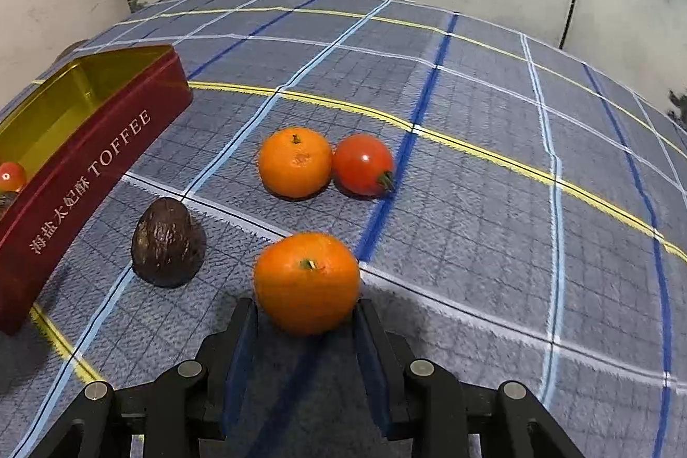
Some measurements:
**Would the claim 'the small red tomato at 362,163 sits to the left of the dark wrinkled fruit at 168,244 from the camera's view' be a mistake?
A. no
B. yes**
B

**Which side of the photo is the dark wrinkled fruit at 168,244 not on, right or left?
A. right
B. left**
A

